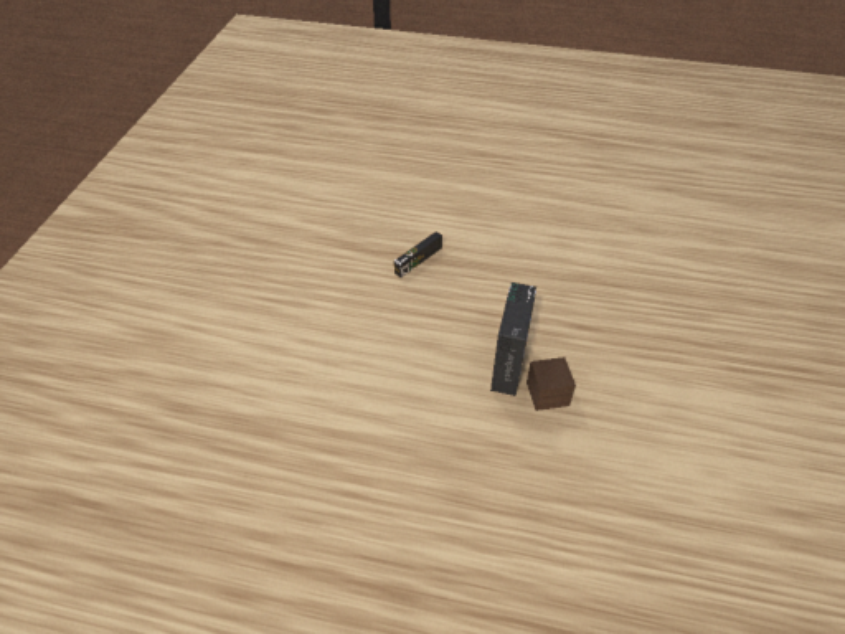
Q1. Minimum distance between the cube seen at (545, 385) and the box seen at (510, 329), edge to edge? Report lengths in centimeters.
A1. 0.5

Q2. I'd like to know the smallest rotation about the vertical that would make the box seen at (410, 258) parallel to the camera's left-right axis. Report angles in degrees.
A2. 46

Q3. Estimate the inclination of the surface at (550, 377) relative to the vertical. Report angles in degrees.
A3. 90

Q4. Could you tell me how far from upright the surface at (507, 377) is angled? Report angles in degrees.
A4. 0

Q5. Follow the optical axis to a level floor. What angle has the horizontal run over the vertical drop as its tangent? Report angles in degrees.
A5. 42

